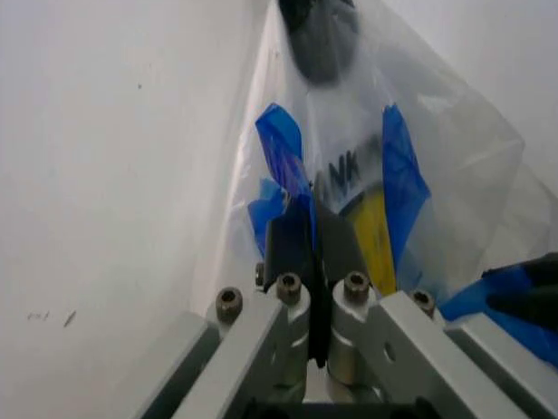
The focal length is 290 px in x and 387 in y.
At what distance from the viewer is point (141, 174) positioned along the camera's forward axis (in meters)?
0.22

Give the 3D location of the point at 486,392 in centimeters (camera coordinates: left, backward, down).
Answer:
(-4.0, -5.6, 2.6)

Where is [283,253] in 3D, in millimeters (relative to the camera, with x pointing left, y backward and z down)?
(-2, -106, 12)

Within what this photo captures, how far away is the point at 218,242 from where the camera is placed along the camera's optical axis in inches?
9.11

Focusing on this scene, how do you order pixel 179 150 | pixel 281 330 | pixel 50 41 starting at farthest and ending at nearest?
pixel 179 150
pixel 50 41
pixel 281 330

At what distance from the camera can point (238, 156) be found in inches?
8.84

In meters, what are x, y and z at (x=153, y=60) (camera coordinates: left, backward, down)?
(0.086, -0.202, -0.077)

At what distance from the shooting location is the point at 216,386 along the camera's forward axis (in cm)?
6.0

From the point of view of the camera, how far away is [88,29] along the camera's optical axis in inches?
7.22

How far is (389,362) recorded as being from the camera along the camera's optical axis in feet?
0.24

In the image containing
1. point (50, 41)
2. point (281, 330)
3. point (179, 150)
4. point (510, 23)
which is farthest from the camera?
point (510, 23)

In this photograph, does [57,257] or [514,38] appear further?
[514,38]

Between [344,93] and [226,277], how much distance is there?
5.66 inches

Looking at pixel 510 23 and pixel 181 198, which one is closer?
pixel 181 198

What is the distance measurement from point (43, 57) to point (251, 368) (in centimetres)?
20.4

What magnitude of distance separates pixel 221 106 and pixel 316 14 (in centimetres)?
8.6

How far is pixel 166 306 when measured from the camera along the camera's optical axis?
25.5 centimetres

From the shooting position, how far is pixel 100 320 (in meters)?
0.24

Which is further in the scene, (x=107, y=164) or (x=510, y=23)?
(x=510, y=23)

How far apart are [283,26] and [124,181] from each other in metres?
0.14

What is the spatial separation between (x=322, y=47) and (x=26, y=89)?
197 mm

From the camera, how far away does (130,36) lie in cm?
19.3

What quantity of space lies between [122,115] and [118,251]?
0.260 ft
